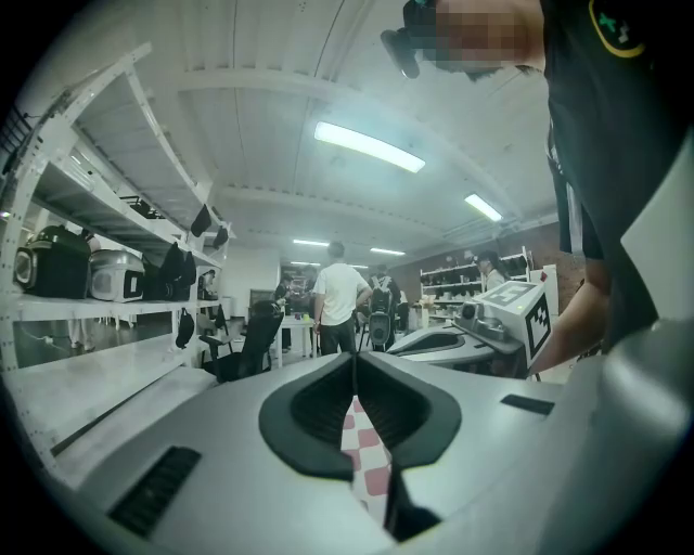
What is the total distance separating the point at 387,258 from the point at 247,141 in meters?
4.691

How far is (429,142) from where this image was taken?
4.864 ft

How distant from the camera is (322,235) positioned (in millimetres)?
4381

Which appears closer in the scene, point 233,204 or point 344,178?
point 344,178

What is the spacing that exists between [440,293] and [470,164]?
11.295 feet

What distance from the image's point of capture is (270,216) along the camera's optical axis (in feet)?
10.837

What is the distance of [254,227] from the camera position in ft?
12.360

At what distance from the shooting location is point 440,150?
5.106 feet

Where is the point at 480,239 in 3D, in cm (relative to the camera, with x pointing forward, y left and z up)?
(329.6, -320.8, 89.6)

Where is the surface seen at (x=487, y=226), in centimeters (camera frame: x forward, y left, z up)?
(304.0, -321.0, 115.6)

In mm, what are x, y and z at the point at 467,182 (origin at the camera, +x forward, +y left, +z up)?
(2026, -1865, 1463)

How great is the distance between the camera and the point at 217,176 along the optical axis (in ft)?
6.028

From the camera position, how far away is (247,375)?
1.100m

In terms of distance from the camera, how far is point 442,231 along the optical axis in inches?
156.16

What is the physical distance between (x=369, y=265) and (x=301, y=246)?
216.1 centimetres

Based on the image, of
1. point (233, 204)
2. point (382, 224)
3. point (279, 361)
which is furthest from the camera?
point (382, 224)

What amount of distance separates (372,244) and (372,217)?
1615 mm

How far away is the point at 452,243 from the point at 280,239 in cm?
479.8

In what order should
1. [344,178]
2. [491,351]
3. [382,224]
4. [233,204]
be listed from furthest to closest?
[382,224]
[233,204]
[344,178]
[491,351]

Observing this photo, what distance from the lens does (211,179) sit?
5.610 ft

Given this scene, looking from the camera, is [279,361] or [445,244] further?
[445,244]

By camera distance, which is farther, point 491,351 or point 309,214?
point 309,214

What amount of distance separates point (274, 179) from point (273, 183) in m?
0.126
